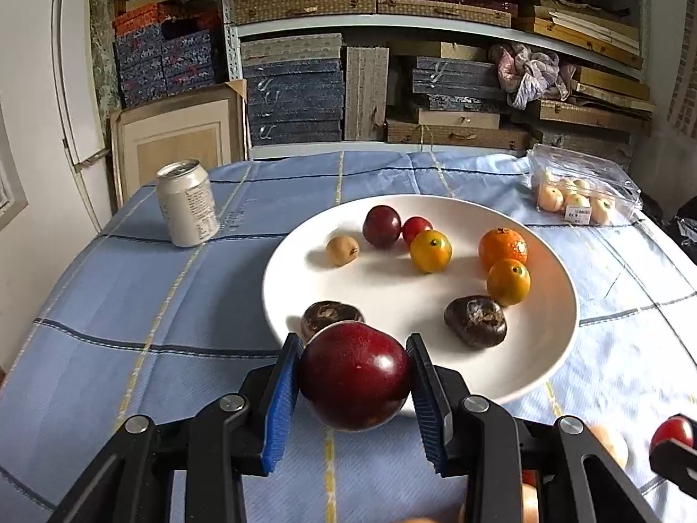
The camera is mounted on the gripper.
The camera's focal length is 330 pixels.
Would a 58 millimeters slot accommodate the dark brown round fruit at (381, 229) widthwise?
A. No
B. Yes
B. Yes
closer to camera: the white drink can or the orange at (508, 279)?
A. the orange
B. the white drink can
A. the orange
What distance is the dark brown round fruit at (381, 229) from the camera at?
A. 172 millimeters
B. 561 millimeters
C. 95 millimeters
D. 311 millimeters
D. 311 millimeters
Can you tell how far the white oval plate is from the camera?
A. 432 millimeters
B. 270 millimeters
B. 270 millimeters
